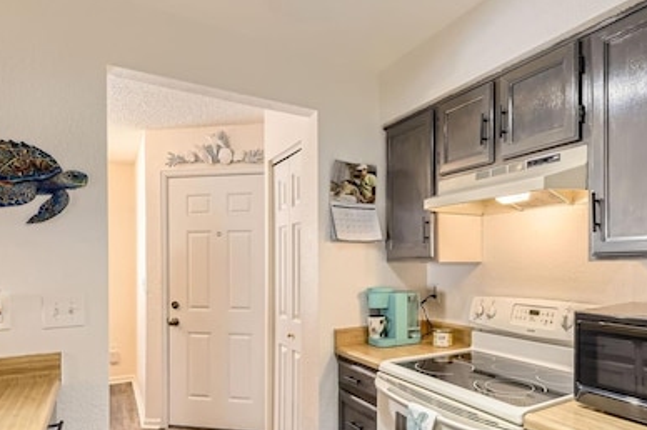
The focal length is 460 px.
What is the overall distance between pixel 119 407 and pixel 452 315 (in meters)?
3.61

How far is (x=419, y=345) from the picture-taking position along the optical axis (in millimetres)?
2384

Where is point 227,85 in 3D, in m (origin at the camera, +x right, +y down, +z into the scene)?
(-0.43, -0.59, 2.33)

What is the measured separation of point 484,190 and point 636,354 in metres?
0.81

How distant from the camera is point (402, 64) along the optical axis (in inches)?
99.2

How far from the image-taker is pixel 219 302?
390 centimetres

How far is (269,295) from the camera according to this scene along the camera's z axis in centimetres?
320

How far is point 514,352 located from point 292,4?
71.5 inches

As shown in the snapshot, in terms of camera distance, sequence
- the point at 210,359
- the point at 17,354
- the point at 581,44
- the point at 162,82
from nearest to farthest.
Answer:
the point at 581,44
the point at 17,354
the point at 162,82
the point at 210,359

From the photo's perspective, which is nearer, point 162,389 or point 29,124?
point 29,124

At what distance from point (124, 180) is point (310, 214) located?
3.77 meters

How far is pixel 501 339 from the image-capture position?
2.03 m

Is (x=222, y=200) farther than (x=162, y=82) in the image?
Yes

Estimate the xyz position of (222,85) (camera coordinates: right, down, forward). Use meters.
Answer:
(-0.45, -0.59, 2.32)

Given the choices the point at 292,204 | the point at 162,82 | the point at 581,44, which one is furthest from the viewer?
the point at 292,204

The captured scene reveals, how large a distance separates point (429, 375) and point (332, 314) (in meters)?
0.78

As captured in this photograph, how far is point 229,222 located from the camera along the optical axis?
397cm

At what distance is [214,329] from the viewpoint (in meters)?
3.88

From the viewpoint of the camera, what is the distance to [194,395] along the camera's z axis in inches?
152

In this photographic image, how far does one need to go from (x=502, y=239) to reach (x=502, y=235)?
0.06 feet

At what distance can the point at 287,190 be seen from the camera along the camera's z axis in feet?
9.80

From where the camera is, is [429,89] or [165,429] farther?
[165,429]

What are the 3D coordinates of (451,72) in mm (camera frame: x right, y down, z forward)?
(602, -653, 2143)
